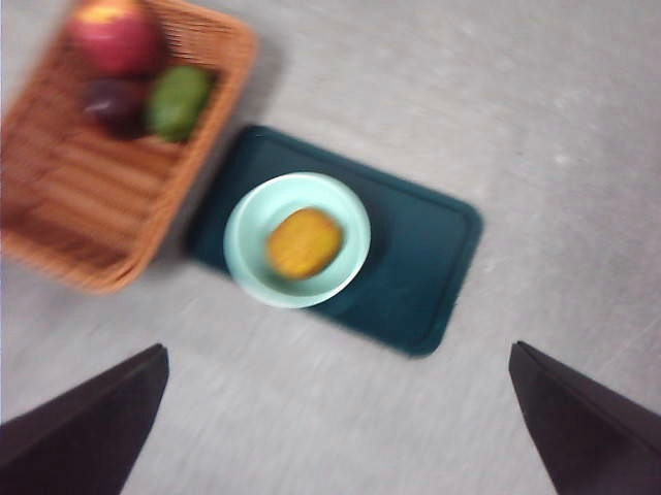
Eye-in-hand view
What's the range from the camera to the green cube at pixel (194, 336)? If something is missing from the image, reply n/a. n/a
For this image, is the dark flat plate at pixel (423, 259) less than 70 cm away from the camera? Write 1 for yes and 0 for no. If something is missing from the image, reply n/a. 1
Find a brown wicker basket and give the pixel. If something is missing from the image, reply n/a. (98, 155)
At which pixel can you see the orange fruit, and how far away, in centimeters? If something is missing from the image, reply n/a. (305, 242), 41 cm
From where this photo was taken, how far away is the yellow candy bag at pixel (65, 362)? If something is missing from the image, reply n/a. n/a
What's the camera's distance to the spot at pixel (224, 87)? About 44 cm from the camera.
